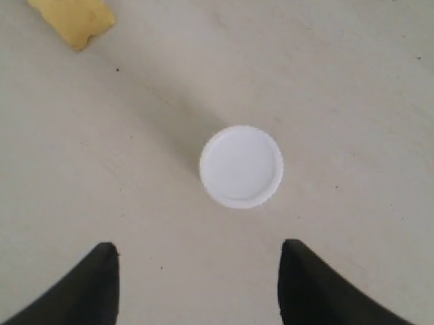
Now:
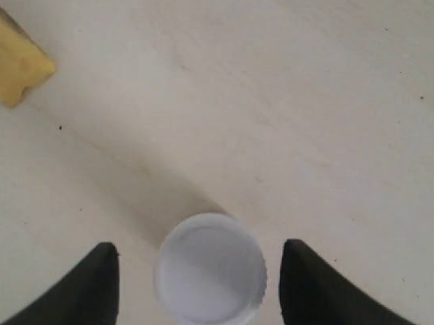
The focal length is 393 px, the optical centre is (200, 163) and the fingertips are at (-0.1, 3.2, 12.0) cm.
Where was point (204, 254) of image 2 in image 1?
[236, 152]
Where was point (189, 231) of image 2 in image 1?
[223, 139]
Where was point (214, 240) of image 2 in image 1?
[244, 143]
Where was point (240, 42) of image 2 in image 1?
[269, 5]
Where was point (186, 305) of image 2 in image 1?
[221, 187]
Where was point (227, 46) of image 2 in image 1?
[257, 8]
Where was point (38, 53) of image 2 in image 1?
[103, 7]
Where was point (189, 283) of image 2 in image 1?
[224, 172]
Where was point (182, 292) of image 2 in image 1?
[219, 178]
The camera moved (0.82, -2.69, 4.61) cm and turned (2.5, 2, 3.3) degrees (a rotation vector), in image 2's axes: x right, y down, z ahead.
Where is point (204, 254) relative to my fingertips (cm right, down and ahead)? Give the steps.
Match in image 1: (236, 152)
Lens distortion: small
Corrected for the turn = (236, 152) rotated by (-2.5, -2, -3.3) degrees = (222, 167)
Disparity in y = 167 − 254 = -87 px
Pixels from centre = 167 − 163 = 4 px
Depth = (focal length × move down − pixels from centre × move ahead) / disparity = (393 × (-2.69) − 4 × 4.61) / (-87) = (-1057.17 − 18.44) / (-87) = -1075.61 / (-87) = 12.4 cm
Right of the camera = (x − centre x) × depth / focal length = (204 − 200) × 12.4 / 393 = 0.1 cm
Down from the camera = (y − centre y) × depth / focal length = (254 − 163) × 12.4 / 393 = 2.9 cm
From the fingertips = (right, down, depth) − fingertips = (0.1, 2.9, 12.4) − (-0.1, 3.2, 12.0) = (0.2, -0.3, 0.4) cm
Would the fingertips close on that exact spot? yes
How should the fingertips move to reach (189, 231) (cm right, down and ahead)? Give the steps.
Match in image 1: (223, 139)
Lens distortion: small
Corrected for the turn = (223, 139) rotated by (-2.5, -2, -3.3) degrees = (208, 155)
Disparity in y = 155 − 231 = -76 px
Pixels from centre = 155 − 163 = -8 px
Depth = (focal length × move down − pixels from centre × move ahead) / disparity = (393 × (-2.69) − (-8) × 4.61) / (-76) = (-1057.17 − (-36.88)) / (-76) = -1020.29 / (-76) = 13.4 cm
Right of the camera = (x − centre x) × depth / focal length = (189 − 200) × 13.4 / 393 = -0.4 cm
Down from the camera = (y − centre y) × depth / focal length = (231 − 163) × 13.4 / 393 = 2.3 cm
From the fingertips = (right, down, depth) − fingertips = (-0.4, 2.3, 13.4) − (-0.1, 3.2, 12.0) = (-0.3, -0.9, 1.4) cm
Would the fingertips close on that exact spot? no
